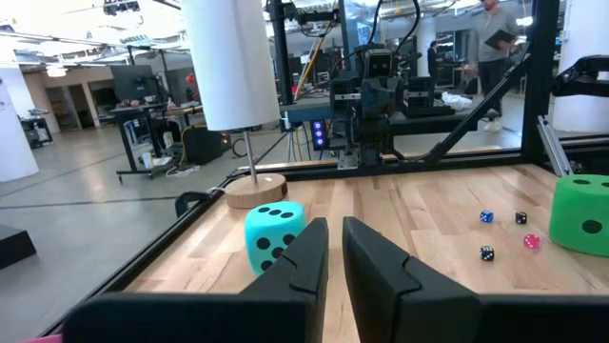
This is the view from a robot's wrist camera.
Question: Moving leftward in the image from the teal soft cube die near column 276, row 220, is the gripper heading toward or away from the bright green die near column 580, row 206?
Answer: Away from

Question: If the photo is rotated 180 degrees, on which side of the teal soft cube die near column 276, row 220 does the bright green die near column 580, row 206 appear, right or left?
Answer: Left

